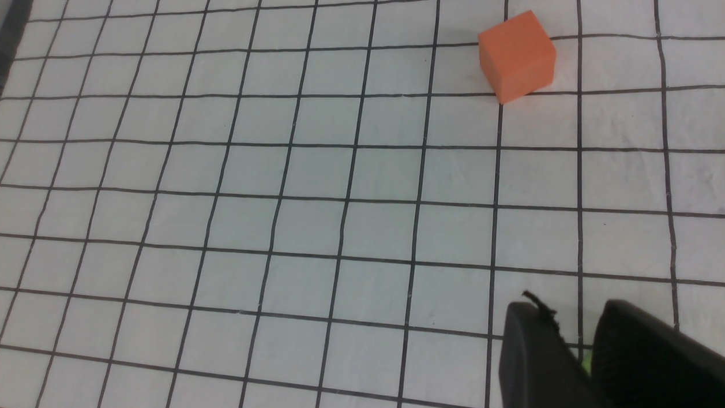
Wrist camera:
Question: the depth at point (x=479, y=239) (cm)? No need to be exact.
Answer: Approximately 32 cm.

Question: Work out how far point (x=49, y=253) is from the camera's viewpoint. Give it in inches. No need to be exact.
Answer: Estimated at 15 in.

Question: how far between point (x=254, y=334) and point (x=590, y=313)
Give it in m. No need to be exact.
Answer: My estimate is 0.20 m.

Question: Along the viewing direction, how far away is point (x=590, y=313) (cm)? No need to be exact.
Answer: Looks like 29 cm.

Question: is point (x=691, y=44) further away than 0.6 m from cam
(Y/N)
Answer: N

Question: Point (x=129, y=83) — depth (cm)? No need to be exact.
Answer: Somewhere near 43 cm.

